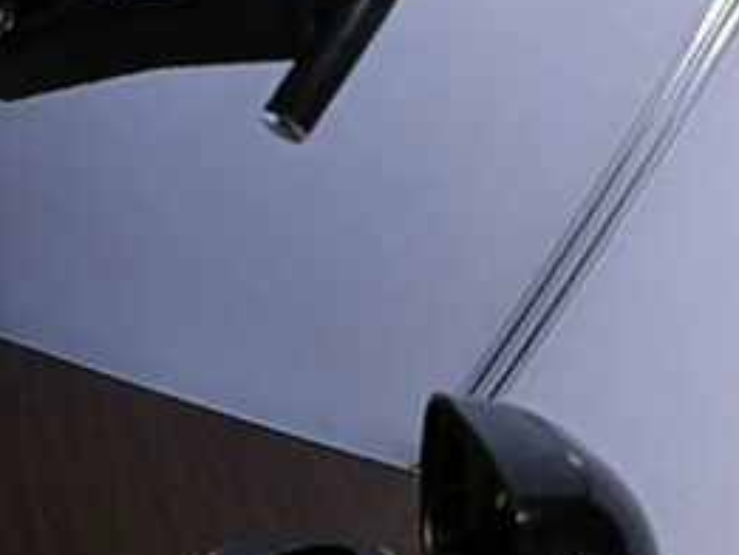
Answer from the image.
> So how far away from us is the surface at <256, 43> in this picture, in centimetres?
around 11.8 centimetres
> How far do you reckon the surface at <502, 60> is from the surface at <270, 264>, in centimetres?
around 27.9 centimetres
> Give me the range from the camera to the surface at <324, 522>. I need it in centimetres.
around 77.6 centimetres
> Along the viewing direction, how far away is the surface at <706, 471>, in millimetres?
around 774 millimetres
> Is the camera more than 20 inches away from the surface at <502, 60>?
yes
